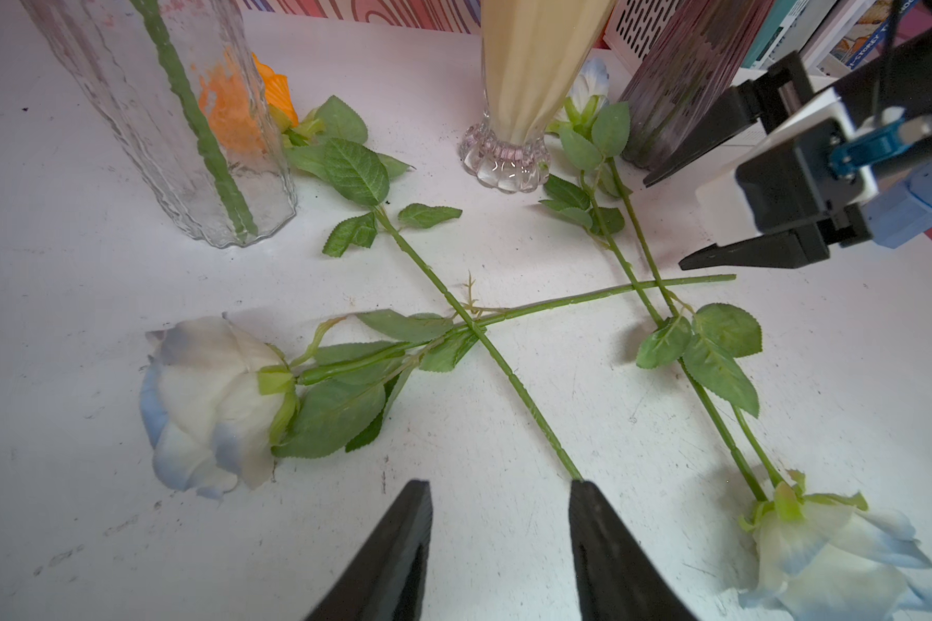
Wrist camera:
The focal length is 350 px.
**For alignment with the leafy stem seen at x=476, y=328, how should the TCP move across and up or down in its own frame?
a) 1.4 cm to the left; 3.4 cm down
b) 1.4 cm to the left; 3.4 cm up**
a)

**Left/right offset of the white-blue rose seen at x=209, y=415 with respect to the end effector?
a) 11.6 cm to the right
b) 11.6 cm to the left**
b)

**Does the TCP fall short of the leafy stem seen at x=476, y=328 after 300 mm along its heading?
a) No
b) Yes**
a)

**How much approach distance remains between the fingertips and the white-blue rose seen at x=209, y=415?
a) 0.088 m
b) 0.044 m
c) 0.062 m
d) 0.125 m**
b)

